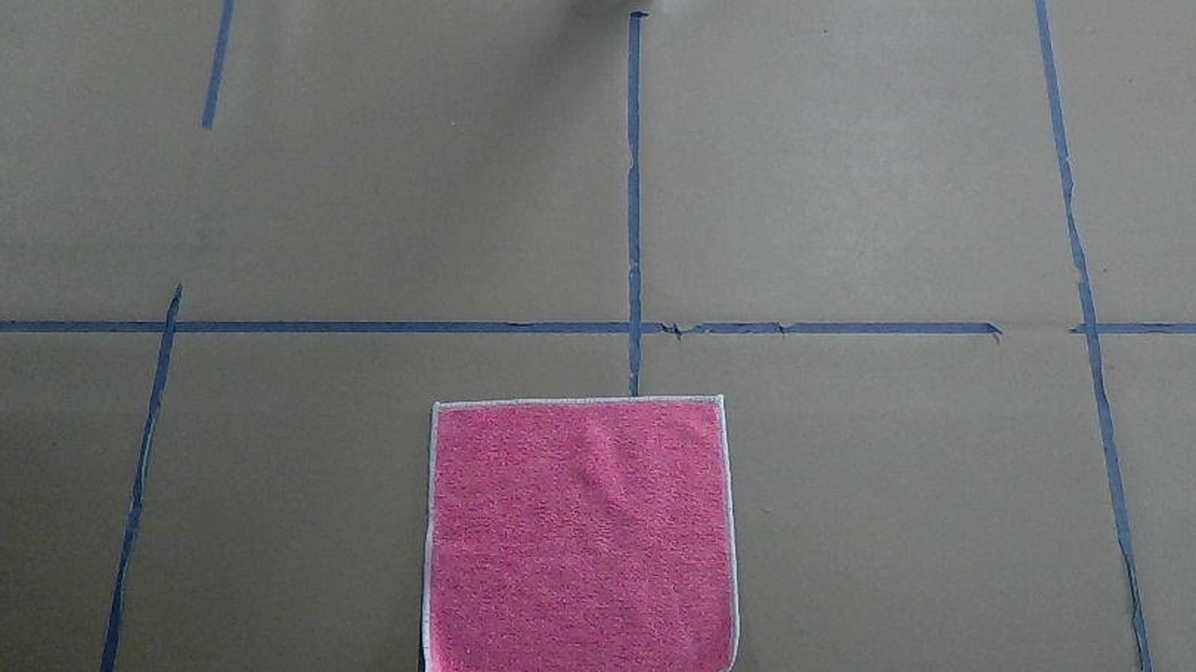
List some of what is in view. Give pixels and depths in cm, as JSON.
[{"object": "pink towel with grey back", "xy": [572, 544], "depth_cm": 82.5}]
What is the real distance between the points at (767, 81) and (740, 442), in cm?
37.0
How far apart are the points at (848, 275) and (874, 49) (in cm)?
25.6
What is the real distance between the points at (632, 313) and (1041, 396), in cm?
35.8
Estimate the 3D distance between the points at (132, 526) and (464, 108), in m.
0.477
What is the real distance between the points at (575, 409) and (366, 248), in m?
0.247
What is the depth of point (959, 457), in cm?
86.0
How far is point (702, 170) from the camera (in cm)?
95.9
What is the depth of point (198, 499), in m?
0.837
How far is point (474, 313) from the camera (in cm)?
90.1
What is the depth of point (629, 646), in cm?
79.7
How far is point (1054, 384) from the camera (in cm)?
88.8
